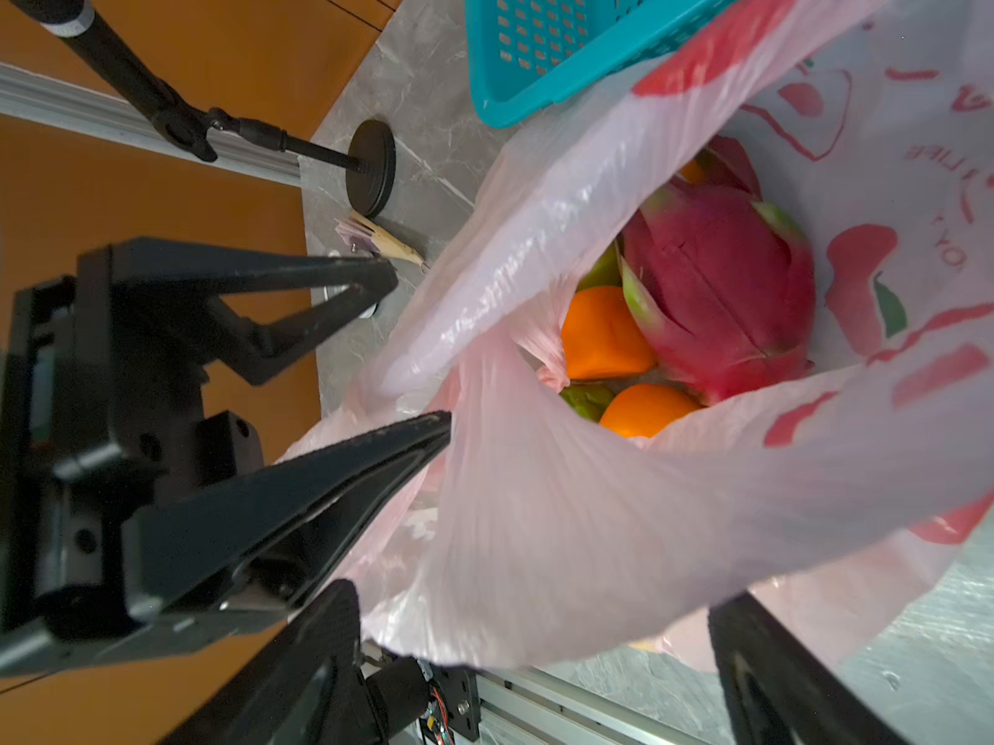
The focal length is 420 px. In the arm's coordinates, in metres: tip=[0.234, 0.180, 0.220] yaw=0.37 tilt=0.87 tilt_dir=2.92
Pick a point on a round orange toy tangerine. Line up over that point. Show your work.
Round orange toy tangerine: at (648, 405)
Going straight down, the gripper lands at: (779, 446)
Error right in the image ~ -0.052 m
Error up in the image ~ 0.023 m
Image right, in the arm's axes = (cos(yaw), sin(yaw)) = (cos(0.37), sin(0.37)) = (0.932, 0.362)
Image up, in the arm's axes = (-sin(yaw), cos(yaw)) = (-0.362, 0.932)
Move = error right * image right + error up * image up = -0.052 * (0.932, 0.362) + 0.023 * (-0.362, 0.932) = (-0.057, 0.003) m
New position = tip + move = (0.234, 0.180) + (-0.057, 0.003) = (0.177, 0.183) m
Distance to move = sqrt((-0.057)**2 + 0.003**2) = 0.057 m
Lined up to begin with (within 0.02 m)? 0.057 >= 0.02, so no
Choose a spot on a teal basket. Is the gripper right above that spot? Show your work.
Teal basket: at (544, 48)
Going straight down, the gripper lands at: (779, 446)
Error right in the image ~ -0.129 m
Error up in the image ~ 0.245 m
Image right, in the arm's axes = (cos(yaw), sin(yaw)) = (cos(0.37), sin(0.37)) = (0.932, 0.362)
Image up, in the arm's axes = (-sin(yaw), cos(yaw)) = (-0.362, 0.932)
Move = error right * image right + error up * image up = -0.129 * (0.932, 0.362) + 0.245 * (-0.362, 0.932) = (-0.209, 0.182) m
New position = tip + move = (0.234, 0.180) + (-0.209, 0.182) = (0.025, 0.362) m
Distance to move = sqrt((-0.209)**2 + 0.182**2) = 0.277 m
Lined up (within 0.02 m)? 0.277 >= 0.02, so no
